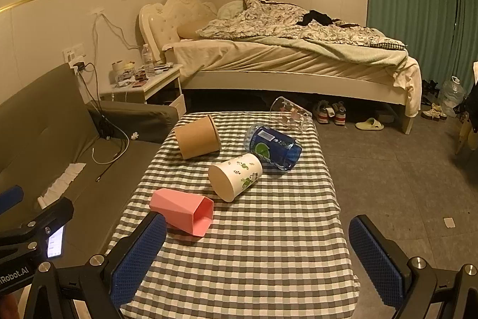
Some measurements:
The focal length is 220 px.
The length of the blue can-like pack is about 0.118 m.
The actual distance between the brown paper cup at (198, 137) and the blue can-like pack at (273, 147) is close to 0.158 m.
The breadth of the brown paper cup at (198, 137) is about 0.088 m.
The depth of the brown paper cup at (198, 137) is 0.448 m.
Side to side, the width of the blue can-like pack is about 0.069 m.
